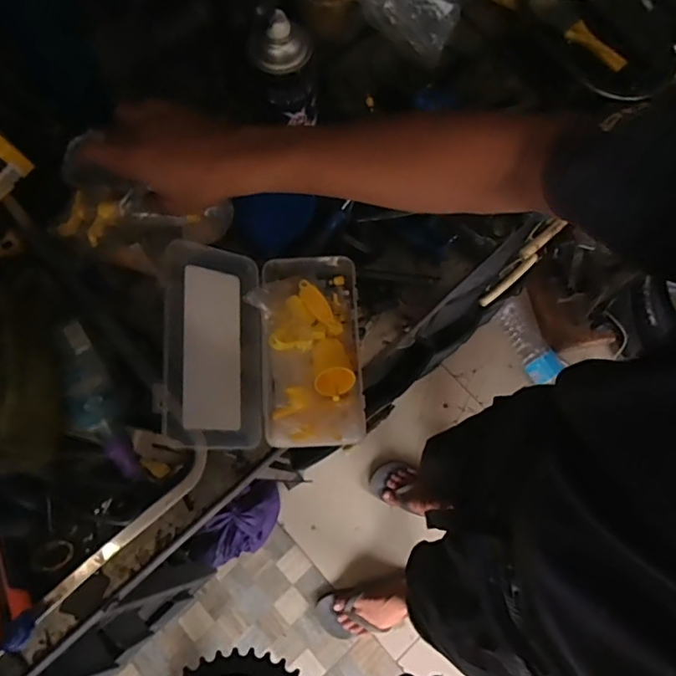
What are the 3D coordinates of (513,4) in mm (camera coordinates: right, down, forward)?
(234, -445, 697)

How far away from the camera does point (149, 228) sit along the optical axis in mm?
597

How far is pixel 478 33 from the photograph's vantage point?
2.286ft

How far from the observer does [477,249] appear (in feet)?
2.006

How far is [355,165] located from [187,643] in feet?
4.430

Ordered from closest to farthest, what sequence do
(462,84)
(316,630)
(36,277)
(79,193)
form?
(36,277) → (79,193) → (462,84) → (316,630)

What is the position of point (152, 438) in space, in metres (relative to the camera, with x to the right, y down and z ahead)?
(-0.169, 0.092, 0.475)

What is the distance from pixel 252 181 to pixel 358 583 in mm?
1182

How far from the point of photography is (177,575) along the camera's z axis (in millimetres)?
1116

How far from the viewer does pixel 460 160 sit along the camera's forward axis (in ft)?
1.270

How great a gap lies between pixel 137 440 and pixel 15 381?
0.361 ft

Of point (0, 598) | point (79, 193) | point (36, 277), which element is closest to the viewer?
point (0, 598)

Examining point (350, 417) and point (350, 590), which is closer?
point (350, 417)

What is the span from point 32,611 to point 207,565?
2.692ft

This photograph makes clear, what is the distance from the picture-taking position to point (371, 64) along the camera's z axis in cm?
67.9

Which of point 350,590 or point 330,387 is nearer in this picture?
point 330,387

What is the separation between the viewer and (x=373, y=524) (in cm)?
134.9

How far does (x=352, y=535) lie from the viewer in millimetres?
1343

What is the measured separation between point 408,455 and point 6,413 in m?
1.094

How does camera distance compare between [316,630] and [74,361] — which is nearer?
[74,361]

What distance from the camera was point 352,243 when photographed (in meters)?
0.613

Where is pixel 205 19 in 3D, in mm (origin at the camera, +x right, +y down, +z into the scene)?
(-136, -326, 535)

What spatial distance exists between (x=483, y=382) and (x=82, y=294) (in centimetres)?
114.1
